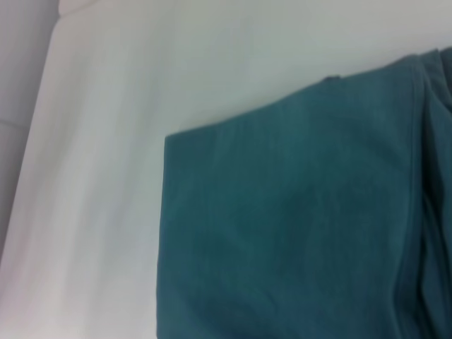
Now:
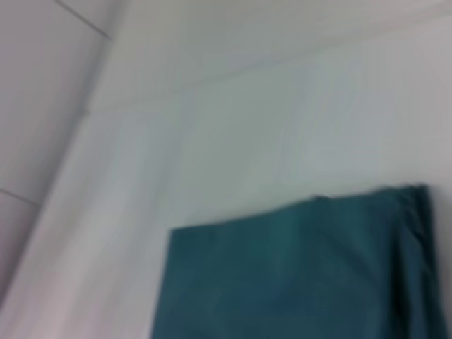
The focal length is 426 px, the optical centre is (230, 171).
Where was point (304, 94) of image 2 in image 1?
out of view
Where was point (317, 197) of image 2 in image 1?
[328, 78]
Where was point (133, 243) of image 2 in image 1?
[132, 155]
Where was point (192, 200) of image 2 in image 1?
[186, 102]
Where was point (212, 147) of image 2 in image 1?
[200, 38]
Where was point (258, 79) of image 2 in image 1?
out of view
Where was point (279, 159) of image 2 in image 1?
[278, 40]
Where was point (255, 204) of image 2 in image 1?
[257, 96]
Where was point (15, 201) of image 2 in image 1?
[1, 127]
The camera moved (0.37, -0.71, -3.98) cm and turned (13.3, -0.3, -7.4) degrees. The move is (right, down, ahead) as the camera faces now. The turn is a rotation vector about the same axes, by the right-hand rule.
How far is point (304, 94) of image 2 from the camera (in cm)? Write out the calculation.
In image 1: out of view, so can't triangulate
Depth ≈ 44.4 cm
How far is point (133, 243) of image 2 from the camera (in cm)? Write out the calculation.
In image 1: (132, 155)
Lens distortion: small
With the camera's turn undone = (132, 155) rotated by (-13.3, 0.3, 7.4) degrees = (129, 242)
Parallax in x = 129 - 133 = -4 px, too small to triangulate
Depth ≈ 56.2 cm
